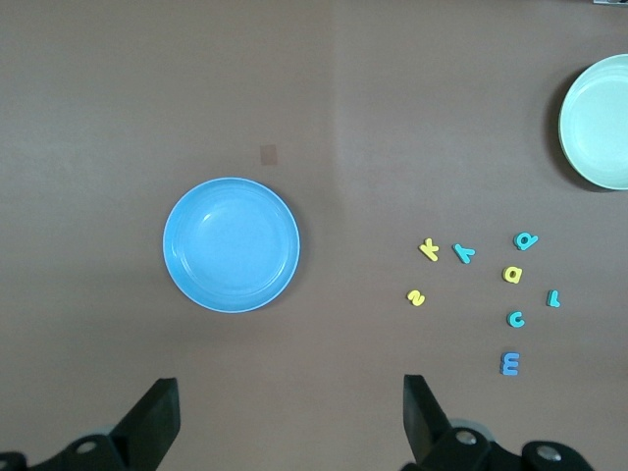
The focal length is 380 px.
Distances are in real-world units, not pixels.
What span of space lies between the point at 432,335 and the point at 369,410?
15.6 cm

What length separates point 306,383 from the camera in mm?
596

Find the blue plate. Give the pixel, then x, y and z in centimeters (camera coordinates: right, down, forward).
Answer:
[232,245], at (-12.8, 0.9, 57.1)

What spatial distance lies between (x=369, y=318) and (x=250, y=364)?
0.198 m

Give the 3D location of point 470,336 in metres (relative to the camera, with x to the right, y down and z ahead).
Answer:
(0.242, 0.152, 0.598)

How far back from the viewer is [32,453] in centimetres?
59.1

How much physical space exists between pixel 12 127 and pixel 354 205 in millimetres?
517

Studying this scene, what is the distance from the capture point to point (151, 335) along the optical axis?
1.912 ft

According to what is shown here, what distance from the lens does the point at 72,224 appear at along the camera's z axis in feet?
1.857

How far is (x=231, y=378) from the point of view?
0.592 metres

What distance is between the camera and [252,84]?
1.834 feet

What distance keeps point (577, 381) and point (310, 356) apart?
17.10 inches

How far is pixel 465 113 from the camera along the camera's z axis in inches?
22.52

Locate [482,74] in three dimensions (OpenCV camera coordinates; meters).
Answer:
(0.249, -0.250, 0.568)

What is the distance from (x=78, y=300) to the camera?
1.887 feet

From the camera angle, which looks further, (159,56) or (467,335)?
(467,335)
